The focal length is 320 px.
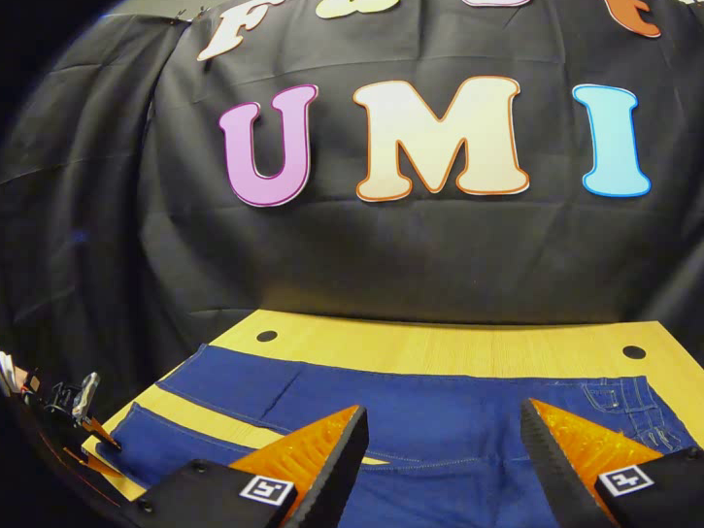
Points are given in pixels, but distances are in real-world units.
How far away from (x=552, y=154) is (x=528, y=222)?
0.17m

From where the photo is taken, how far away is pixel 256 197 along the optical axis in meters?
0.67

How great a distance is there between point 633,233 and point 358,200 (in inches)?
22.99

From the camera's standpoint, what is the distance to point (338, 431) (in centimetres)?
11.7

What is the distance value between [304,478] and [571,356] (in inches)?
21.05

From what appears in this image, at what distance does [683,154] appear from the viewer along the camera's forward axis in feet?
1.13

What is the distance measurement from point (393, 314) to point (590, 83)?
2.398 ft

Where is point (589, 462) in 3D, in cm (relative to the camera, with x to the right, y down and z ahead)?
(7.2, 7.7, 5.9)

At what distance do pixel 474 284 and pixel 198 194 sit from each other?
71.2 cm

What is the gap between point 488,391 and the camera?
0.40 m

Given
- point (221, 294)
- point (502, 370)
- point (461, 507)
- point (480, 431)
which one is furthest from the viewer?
point (221, 294)

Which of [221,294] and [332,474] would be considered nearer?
[332,474]

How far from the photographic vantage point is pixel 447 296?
0.61m

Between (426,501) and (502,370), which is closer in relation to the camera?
(426,501)

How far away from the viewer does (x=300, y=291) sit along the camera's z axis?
0.73 metres

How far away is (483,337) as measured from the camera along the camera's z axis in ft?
1.82

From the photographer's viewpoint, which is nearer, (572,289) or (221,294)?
(572,289)

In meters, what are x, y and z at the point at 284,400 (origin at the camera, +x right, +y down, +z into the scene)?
(-0.125, 0.245, 0.459)

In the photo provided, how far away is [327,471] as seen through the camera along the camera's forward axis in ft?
0.28

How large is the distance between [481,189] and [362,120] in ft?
0.93

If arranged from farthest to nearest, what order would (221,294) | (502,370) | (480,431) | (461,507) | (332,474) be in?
(221,294) → (502,370) → (480,431) → (461,507) → (332,474)

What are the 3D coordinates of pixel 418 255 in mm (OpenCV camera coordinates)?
(130, -19, 608)

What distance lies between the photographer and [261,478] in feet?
0.25
